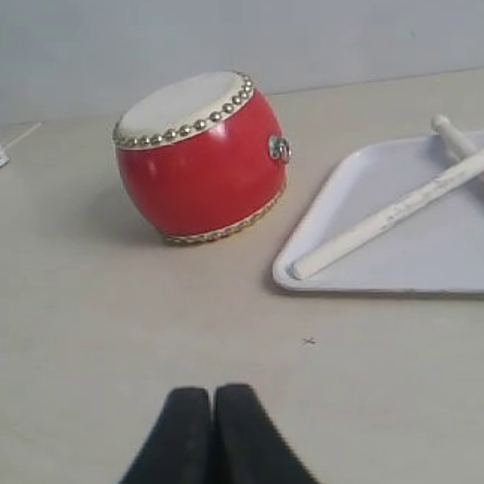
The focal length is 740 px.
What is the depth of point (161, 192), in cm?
59.0
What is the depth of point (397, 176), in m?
0.59
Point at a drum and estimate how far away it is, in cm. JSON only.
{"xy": [203, 149], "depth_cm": 56.6}
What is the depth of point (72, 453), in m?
0.46
